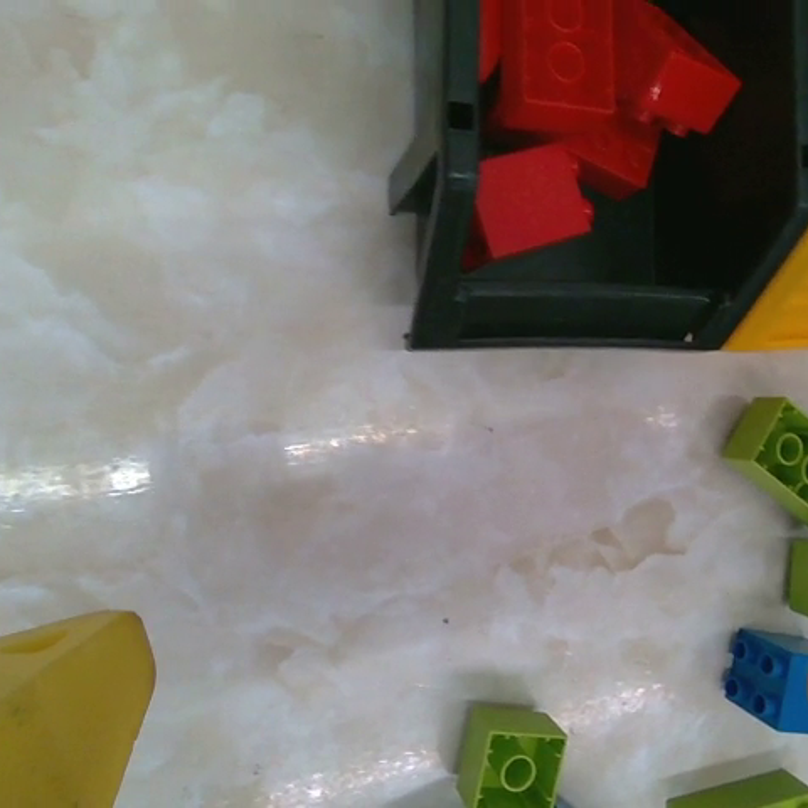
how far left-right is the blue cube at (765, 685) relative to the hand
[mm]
118 to the right
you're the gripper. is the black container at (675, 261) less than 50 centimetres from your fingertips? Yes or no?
yes
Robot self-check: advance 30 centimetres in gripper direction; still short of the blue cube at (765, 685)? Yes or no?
no
